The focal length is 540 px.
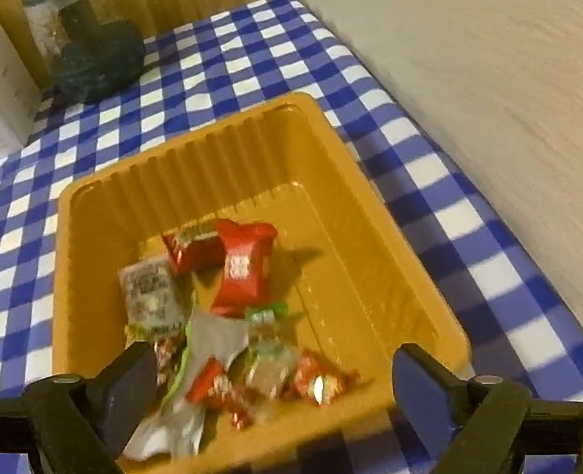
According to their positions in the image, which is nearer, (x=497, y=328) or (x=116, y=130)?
(x=497, y=328)

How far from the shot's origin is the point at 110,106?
63.5cm

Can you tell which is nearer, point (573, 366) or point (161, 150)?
point (573, 366)

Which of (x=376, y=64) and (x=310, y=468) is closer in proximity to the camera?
(x=310, y=468)

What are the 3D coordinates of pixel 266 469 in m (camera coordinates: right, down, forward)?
(-0.013, 0.131, 0.290)

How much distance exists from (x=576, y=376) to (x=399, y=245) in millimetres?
131

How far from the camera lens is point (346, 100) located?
512 mm

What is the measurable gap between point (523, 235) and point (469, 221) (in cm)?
4.1

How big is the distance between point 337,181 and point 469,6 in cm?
14.3

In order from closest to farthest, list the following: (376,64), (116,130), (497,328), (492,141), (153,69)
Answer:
1. (497,328)
2. (492,141)
3. (376,64)
4. (116,130)
5. (153,69)

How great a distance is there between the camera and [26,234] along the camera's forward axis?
1.658 feet

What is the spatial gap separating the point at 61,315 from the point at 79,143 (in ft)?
1.09

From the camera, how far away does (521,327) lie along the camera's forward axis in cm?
31.0

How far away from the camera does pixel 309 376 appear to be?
1.002 feet

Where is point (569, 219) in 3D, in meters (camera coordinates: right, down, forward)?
(0.158, -0.009, 0.284)

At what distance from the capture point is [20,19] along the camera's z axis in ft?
2.13

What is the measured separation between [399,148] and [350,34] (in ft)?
0.67

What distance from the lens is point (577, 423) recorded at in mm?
81

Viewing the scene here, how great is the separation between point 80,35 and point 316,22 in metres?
0.29

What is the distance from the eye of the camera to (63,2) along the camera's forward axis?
1.812ft

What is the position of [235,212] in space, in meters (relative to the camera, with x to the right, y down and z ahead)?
(-0.045, -0.020, 0.444)

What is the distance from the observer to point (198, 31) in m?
0.71

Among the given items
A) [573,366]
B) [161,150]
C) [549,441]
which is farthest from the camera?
[161,150]
